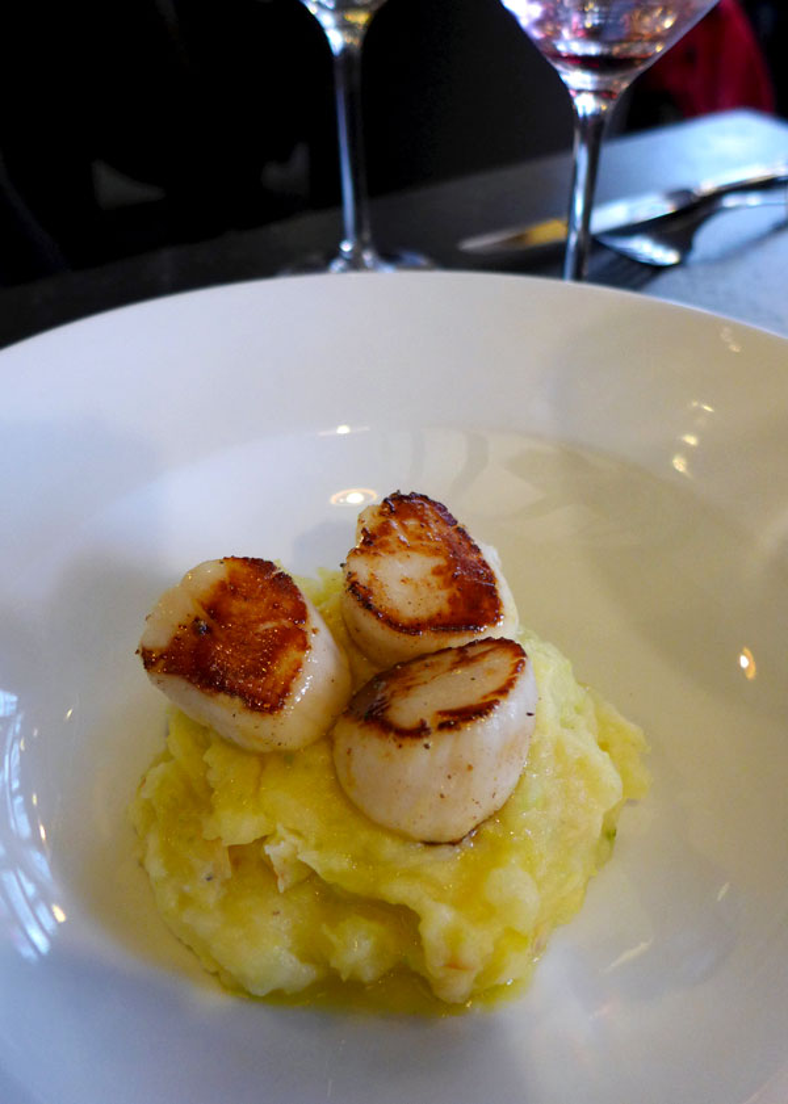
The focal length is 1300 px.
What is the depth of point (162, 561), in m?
0.34
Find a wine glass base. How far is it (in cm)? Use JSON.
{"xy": [360, 263], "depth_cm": 51.9}
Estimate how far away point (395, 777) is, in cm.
26.1
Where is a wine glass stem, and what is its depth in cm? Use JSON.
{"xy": [351, 143], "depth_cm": 50.5}
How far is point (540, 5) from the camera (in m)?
0.36
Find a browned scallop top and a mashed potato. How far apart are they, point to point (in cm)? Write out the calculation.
Browned scallop top: at (426, 696), depth: about 26.7 cm
Mashed potato: at (368, 878), depth: about 26.5 cm
Gap in the image plane: about 3.9 cm
Depth gap = 26.7 - 26.5 = 0.2 cm
Total distance = sqrt(gap in the image plane^2 + depth gap^2) = sqrt(3.9^2 + 0.2^2) = 3.9 cm
